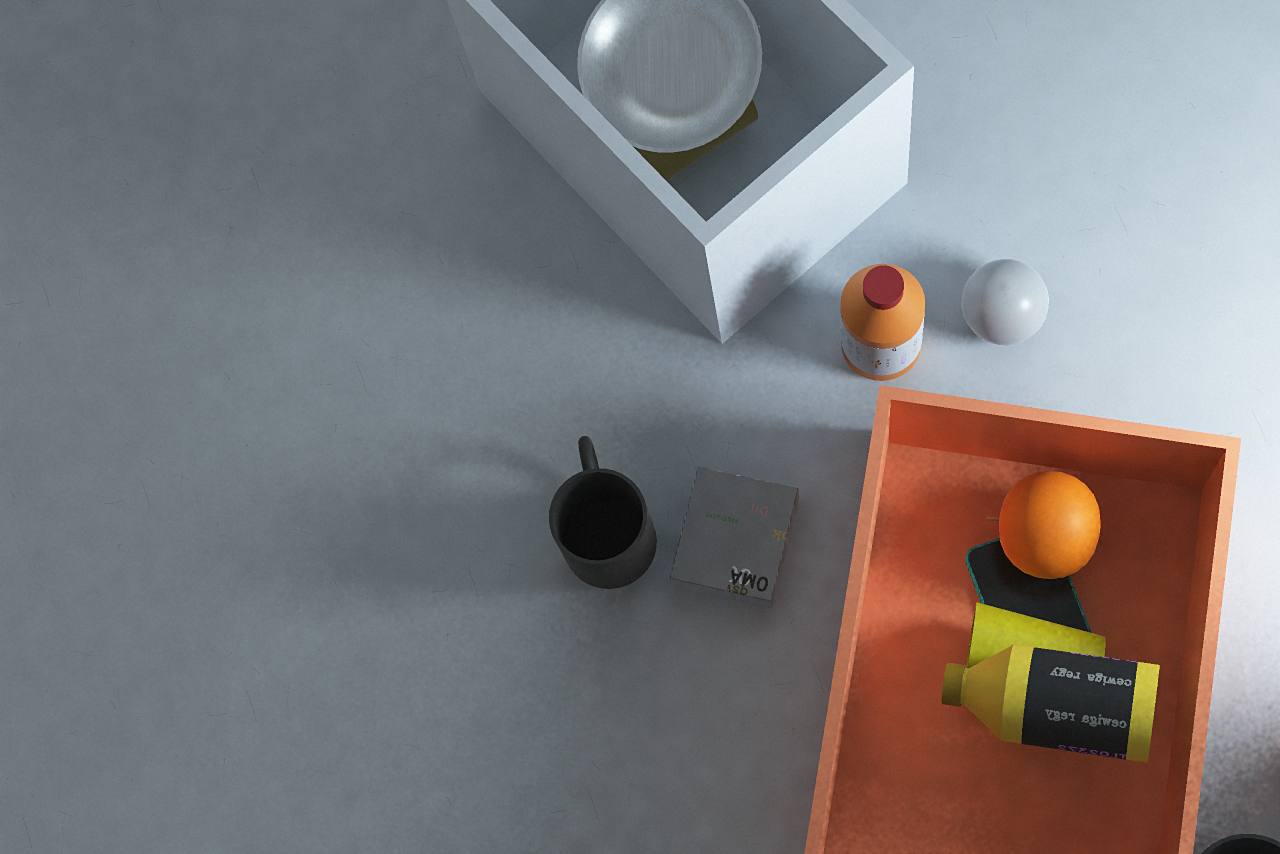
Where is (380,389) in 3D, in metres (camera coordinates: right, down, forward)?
(-0.208, -0.030, 1.827)

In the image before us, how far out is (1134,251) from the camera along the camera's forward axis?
5.911ft

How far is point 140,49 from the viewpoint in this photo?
1930 mm

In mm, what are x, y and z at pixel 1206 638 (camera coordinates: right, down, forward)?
(395, 148, 1593)

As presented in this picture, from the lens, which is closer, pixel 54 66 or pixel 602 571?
pixel 602 571

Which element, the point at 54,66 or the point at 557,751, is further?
the point at 54,66

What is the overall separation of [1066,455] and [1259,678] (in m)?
0.218

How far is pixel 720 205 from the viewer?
1.841 meters

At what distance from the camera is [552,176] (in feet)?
6.116

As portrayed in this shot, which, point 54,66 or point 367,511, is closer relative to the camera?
point 367,511

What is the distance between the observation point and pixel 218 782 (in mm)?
1750

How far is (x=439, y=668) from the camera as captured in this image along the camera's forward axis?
175.9 cm

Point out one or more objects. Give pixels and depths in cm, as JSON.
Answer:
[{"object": "bowl", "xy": [670, 68], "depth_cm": 171.9}, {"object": "bottle", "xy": [1060, 700], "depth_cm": 158.4}]

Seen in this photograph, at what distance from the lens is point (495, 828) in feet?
5.647

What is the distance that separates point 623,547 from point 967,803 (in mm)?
325

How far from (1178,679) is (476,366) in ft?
1.953

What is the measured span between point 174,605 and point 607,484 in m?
0.359

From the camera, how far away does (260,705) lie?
69.44 inches
